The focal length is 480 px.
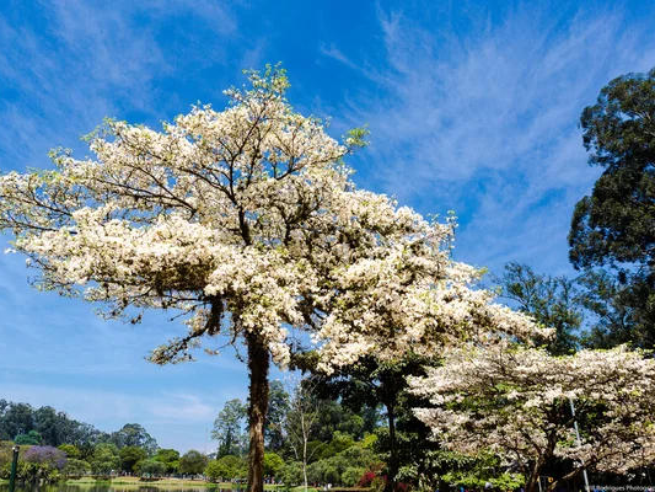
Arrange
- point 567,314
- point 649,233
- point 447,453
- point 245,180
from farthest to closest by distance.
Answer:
point 567,314 > point 649,233 > point 447,453 > point 245,180

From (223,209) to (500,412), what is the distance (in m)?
9.33

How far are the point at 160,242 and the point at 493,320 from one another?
7.75 m

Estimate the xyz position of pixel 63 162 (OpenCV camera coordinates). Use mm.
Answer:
(-6334, -1988, 11353)

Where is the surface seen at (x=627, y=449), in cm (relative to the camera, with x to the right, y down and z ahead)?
(811, 551, 1321)

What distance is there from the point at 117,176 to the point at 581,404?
1354cm

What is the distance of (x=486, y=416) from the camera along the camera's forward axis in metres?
14.4

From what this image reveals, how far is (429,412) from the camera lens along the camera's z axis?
53.7 feet

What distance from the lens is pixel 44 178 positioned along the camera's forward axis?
1108 centimetres

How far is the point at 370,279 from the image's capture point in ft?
33.5

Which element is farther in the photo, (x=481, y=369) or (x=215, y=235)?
(x=481, y=369)

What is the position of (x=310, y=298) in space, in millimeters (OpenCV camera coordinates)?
(-419, 1246, 11470)

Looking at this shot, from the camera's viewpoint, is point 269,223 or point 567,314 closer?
point 269,223

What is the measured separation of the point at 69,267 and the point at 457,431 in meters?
12.1

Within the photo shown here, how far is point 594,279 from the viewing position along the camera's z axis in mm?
35971

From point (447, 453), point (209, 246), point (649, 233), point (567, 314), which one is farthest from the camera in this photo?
point (567, 314)

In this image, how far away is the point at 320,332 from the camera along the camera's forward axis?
10.2 metres

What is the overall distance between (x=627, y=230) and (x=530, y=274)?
822cm

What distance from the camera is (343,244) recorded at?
42.0 ft

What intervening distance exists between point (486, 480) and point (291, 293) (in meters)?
11.9

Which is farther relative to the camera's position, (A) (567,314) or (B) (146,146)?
(A) (567,314)

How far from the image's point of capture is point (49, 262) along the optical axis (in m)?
10.9

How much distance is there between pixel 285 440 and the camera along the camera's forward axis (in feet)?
201
